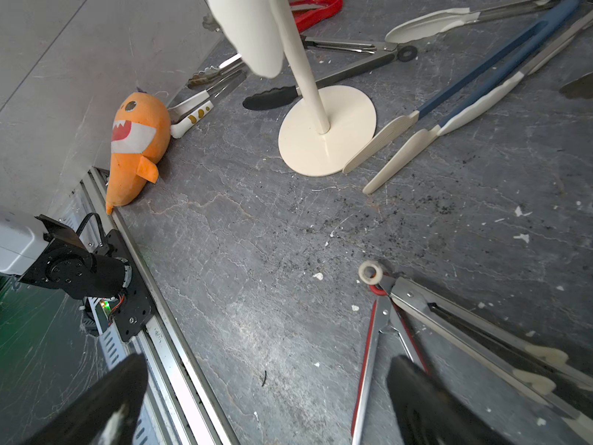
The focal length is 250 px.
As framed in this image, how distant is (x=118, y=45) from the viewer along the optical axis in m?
0.471

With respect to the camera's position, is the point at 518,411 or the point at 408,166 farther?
the point at 408,166

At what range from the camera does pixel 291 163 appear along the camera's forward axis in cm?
36.6

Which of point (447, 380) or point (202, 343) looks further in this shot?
point (202, 343)

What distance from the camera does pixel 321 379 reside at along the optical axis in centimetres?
27.5

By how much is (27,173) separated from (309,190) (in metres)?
0.611

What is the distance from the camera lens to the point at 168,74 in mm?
565

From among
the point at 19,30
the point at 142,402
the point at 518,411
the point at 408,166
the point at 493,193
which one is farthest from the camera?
the point at 19,30

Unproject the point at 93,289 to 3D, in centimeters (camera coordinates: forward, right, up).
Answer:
(34.4, -30.8, -9.4)

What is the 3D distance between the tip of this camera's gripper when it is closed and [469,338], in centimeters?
20.4

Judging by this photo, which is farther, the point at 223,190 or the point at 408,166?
the point at 223,190

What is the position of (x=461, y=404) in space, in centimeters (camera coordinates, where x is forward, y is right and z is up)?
(7.2, 4.4, -4.6)

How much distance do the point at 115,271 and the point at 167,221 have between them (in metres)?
0.108

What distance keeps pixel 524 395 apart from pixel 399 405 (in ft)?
0.711

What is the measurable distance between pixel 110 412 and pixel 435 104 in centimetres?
38.4

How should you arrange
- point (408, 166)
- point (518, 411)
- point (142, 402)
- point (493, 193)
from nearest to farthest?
point (142, 402)
point (518, 411)
point (493, 193)
point (408, 166)

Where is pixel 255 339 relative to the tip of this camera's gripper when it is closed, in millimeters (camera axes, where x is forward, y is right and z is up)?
(215, -43, -86)

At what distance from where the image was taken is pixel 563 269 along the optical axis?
24.7 cm

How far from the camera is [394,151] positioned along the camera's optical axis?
12.84 inches

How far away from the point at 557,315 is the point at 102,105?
0.771 metres

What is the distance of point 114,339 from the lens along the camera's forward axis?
0.373 m

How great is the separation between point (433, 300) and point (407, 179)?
0.133m

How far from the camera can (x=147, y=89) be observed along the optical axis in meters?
0.551

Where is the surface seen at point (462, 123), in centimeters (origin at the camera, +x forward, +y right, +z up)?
(29.5, 17.9, 10.1)

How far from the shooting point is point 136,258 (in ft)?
1.354

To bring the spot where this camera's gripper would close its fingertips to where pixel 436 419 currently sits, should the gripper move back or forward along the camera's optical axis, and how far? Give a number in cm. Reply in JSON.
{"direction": "back", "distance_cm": 2.1}

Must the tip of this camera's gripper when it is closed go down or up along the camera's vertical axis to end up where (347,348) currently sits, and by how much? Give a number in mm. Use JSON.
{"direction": "down", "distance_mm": 76}
